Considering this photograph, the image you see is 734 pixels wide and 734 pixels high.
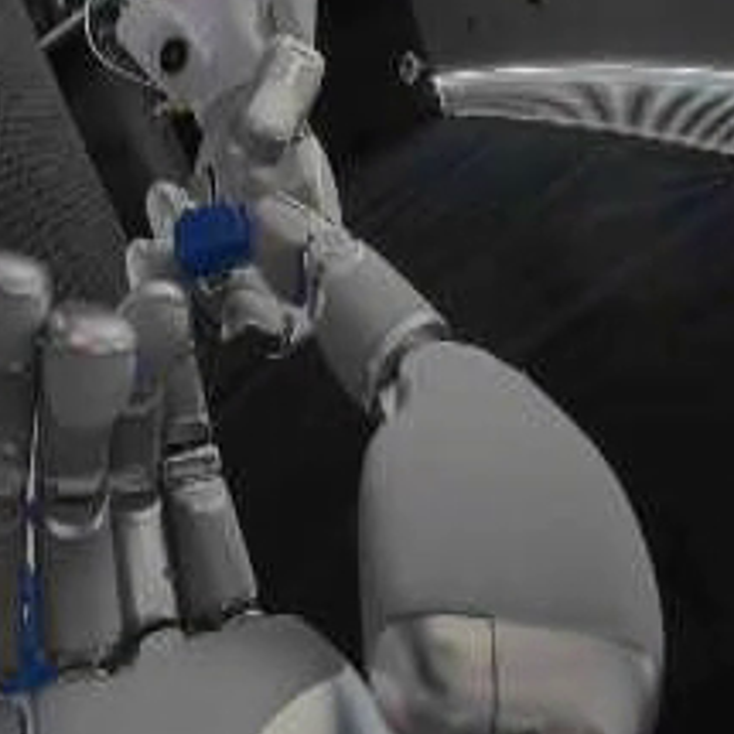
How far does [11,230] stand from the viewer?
0.308 meters

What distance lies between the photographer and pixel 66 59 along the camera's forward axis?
1.096m

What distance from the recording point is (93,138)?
3.884 feet

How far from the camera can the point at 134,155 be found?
1.240m

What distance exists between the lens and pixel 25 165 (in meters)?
0.362
